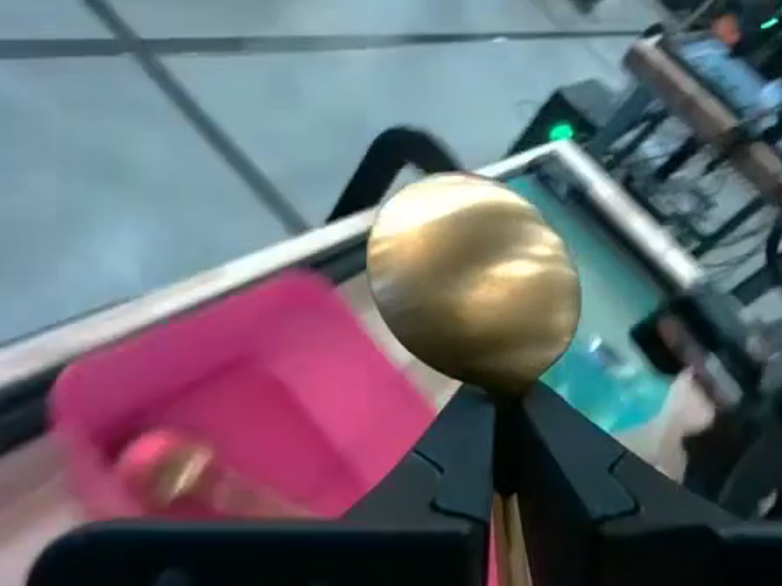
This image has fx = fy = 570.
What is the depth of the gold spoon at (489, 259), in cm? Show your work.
True size ≈ 3.1 cm
Edge pixels: (412, 351), (532, 208)
Size in the image = √((532 - 412)² + (351 - 208)²) = 187 px
Distance = focal length · true size / size in the image = 570 · 3.1 / 187 = 9.4 cm
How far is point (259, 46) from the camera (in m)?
2.04
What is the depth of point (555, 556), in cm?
7.3
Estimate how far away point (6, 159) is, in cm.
124.1
